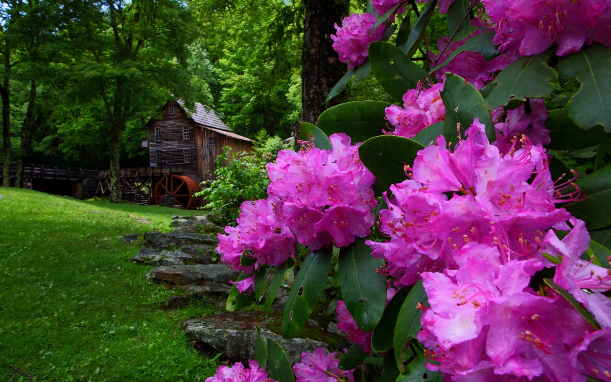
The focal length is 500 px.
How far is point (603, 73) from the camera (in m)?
0.627
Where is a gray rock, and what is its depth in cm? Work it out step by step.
Pixel: (244, 335)
Opposite edges: (183, 325), (329, 349)
Size in the image = √((329 − 183)² + (349 − 325)²) = 148 px
True size ≈ 56.5 cm
Depth = focal length × true size / size in the image = 500 × 56.5 / 148 = 190.9 cm
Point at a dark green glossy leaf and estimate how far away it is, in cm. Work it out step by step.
Pixel: (408, 321)
Opposite edges: (396, 366), (420, 280)
Size in the image = √((420 − 396)² + (366 − 280)²) = 89 px
True size ≈ 10.9 cm
Depth = focal length × true size / size in the image = 500 × 10.9 / 89 = 61.2 cm
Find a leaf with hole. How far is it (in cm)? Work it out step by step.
Pixel: (362, 284)
Opposite edges: (357, 238), (371, 331)
Size in the image = √((371 − 357)² + (331 − 238)²) = 94 px
True size ≈ 13.2 cm
Depth = focal length × true size / size in the image = 500 × 13.2 / 94 = 70.2 cm
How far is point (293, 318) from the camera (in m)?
0.740
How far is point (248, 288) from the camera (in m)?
0.897
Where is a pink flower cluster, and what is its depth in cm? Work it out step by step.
Pixel: (303, 207)
Opposite edges: (224, 261), (363, 166)
Size in the image = √((363 − 224)² + (261 − 166)²) = 168 px
True size ≈ 24.5 cm
Depth = focal length × true size / size in the image = 500 × 24.5 / 168 = 72.9 cm
